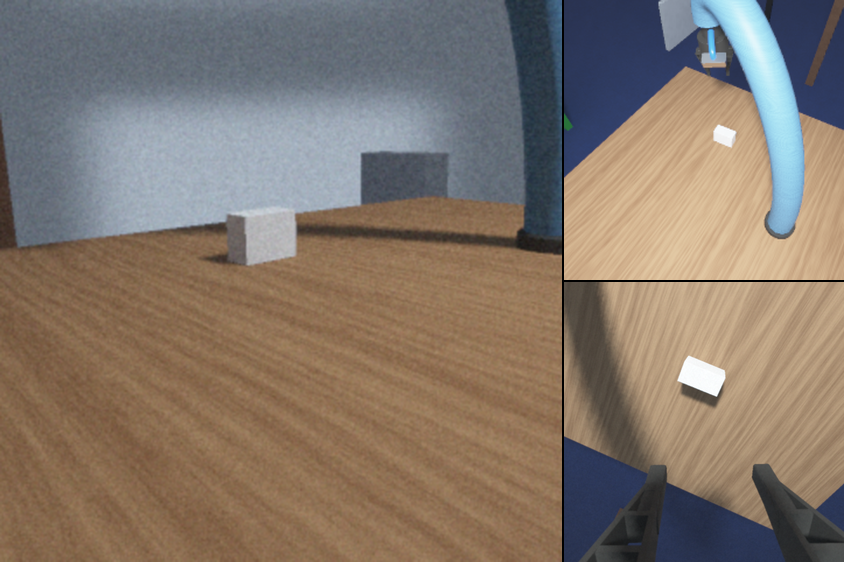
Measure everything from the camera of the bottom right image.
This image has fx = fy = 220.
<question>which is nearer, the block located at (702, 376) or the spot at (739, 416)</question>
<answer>block located at (702, 376)</answer>
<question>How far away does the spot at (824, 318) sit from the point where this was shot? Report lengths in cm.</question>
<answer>37.7</answer>
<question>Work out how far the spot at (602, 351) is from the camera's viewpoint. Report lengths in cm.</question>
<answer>41.8</answer>
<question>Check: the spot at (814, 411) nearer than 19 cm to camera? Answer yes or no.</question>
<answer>no</answer>
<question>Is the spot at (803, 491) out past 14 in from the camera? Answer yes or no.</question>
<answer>yes</answer>
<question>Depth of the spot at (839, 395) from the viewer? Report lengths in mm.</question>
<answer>431</answer>
